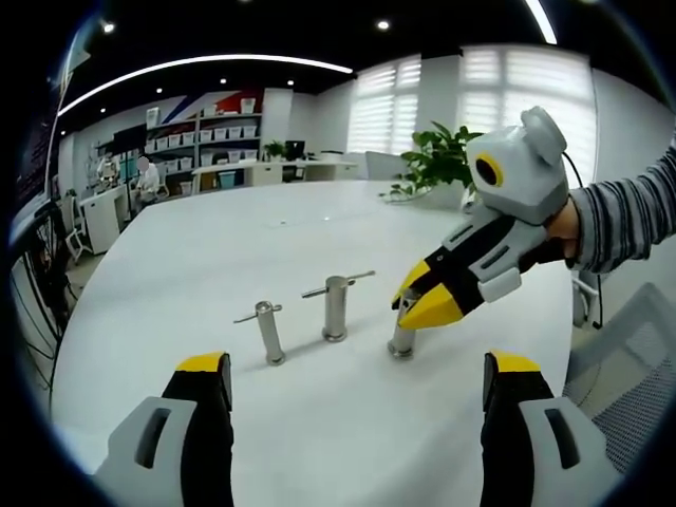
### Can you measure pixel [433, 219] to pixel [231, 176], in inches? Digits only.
180.8

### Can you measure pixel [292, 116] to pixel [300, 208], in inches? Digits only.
206.6

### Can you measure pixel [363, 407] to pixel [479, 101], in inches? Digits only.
123.2

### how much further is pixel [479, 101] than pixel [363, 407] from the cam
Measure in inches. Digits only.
70.0

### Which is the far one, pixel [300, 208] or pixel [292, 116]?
pixel [292, 116]

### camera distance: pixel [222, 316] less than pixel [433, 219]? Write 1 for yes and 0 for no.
1

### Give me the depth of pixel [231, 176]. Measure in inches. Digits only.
156.4

